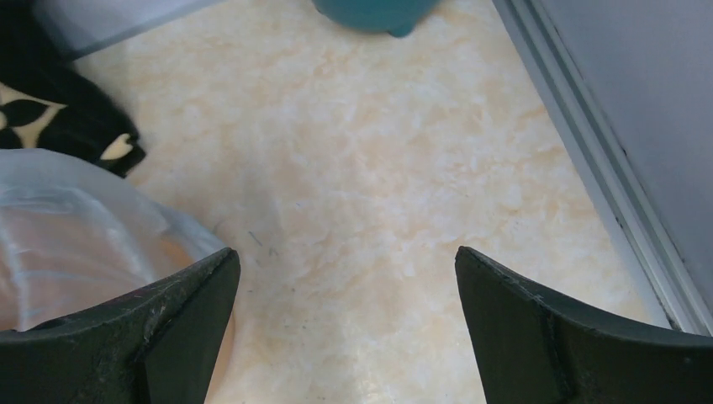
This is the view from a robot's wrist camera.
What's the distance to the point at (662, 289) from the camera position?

35.4 cm

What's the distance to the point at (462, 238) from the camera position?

39.8 cm

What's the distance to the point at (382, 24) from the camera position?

45.0 cm

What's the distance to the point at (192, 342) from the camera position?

10.5 cm

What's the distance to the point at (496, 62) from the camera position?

44.0 cm

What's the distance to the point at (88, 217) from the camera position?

22.9 cm

